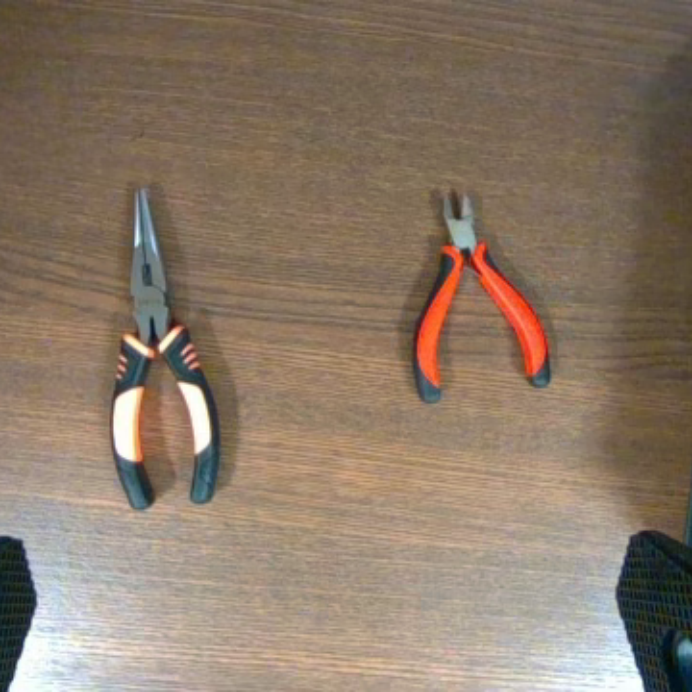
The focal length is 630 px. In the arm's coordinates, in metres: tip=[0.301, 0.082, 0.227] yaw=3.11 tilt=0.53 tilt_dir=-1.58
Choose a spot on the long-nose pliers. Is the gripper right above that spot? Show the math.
Long-nose pliers: at (160, 337)
Going straight down, the gripper lands at: (333, 443)
Gap right in the image ~ -0.089 m
Gap up in the image ~ 0.054 m
Image right, in the arm's axes = (cos(yaw), sin(yaw)) = (cos(3.11), sin(3.11)) = (-1.000, 0.032)
Image up, in the arm's axes = (-sin(yaw), cos(yaw)) = (-0.032, -1.000)
Move = gap right * image right + gap up * image up = -0.089 * (-1.000, 0.032) + 0.054 * (-0.032, -1.000) = (0.087, -0.057) m
Goal = tip + move = (0.301, 0.082) + (0.087, -0.057) = (0.388, 0.025) m
Distance to move = sqrt(0.087**2 + (-0.057)**2) = 0.104 m
Lined up (within 0.02 m)? 0.104 >= 0.02, so no
